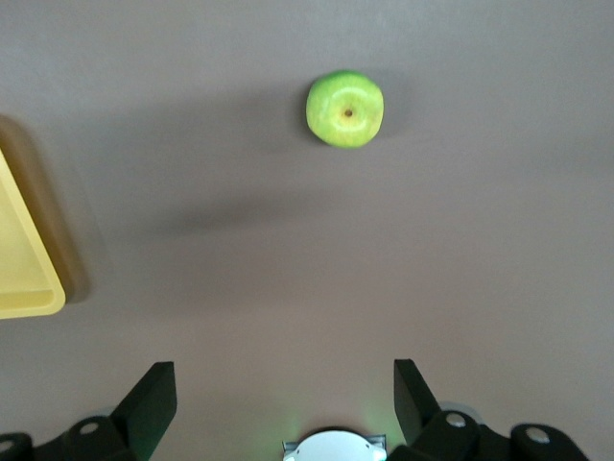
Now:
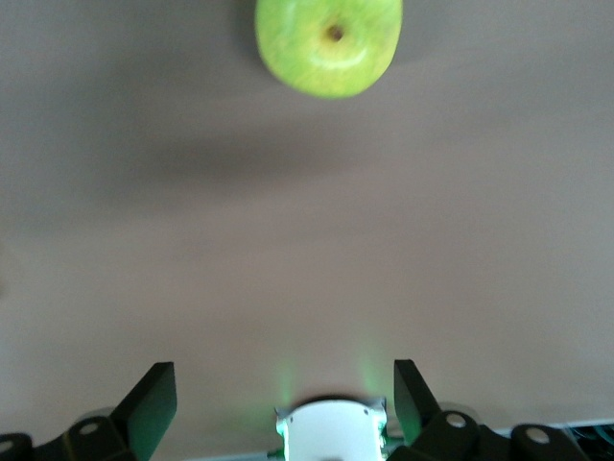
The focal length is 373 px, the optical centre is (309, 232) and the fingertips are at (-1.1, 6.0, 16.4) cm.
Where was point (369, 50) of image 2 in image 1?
[366, 122]
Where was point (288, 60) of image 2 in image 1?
[323, 124]
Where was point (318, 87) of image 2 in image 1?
[339, 140]
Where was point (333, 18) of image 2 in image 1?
[348, 105]
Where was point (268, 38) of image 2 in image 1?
[313, 114]
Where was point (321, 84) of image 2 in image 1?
[340, 138]
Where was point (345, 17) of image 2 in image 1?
[354, 105]
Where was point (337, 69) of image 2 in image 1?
[349, 131]
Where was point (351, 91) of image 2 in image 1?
[356, 143]
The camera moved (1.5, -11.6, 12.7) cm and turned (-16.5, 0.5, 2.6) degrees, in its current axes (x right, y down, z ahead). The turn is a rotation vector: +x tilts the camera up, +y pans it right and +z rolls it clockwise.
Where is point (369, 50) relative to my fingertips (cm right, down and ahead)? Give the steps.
In image 1: (366, 122)
Lens distortion: small
Corrected for the turn = (366, 122) rotated by (16.5, -0.5, -2.6) degrees = (362, -12)
Disparity in y = -12 - 50 = -62 px
Pixels from centre = -12 - 232 = -244 px
Depth = (focal length · move down - pixels from centre · move ahead) / disparity = (373 · (-11.6) - (-244) · 12.7) / (-62) = (-4326.8 - (-3098.8)) / (-62) = -1228 / (-62) = 19.8 cm
Right of the camera = (x - centre x) · depth / focal length = (369 - 309) · 19.8 / 373 = 3.2 cm
Down from the camera = (y - centre y) · depth / focal length = (50 - 232) · 19.8 / 373 = -9.7 cm
From the fingertips = (right, down, depth) - fingertips = (3.2, -9.7, 19.8) - (-1.1, 6.0, 16.4) = (4.3, -15.7, 3.4) cm
Would the fingertips close on that exact spot? no
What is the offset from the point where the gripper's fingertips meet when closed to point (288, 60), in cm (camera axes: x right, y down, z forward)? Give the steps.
In image 1: (323, 124)
Lens distortion: small
Corrected for the turn = (323, 124) rotated by (16.5, -0.5, -2.6) degrees = (313, -7)
Disparity in y = -7 - 60 = -67 px
Pixels from centre = -7 - 232 = -239 px
Depth = (focal length · move down - pixels from centre · move ahead) / disparity = (373 · (-11.6) - (-239) · 12.7) / (-67) = (-4326.8 - (-3035.3)) / (-67) = -1291.5 / (-67) = 19.3 cm
Right of the camera = (x - centre x) · depth / focal length = (288 - 309) · 19.3 / 373 = -1.1 cm
Down from the camera = (y - centre y) · depth / focal length = (60 - 232) · 19.3 / 373 = -8.9 cm
From the fingertips = (right, down, depth) - fingertips = (-1.1, -8.9, 19.3) - (-1.1, 6.0, 16.4) = (0.0, -14.9, 2.9) cm
Would the fingertips close on that exact spot? no
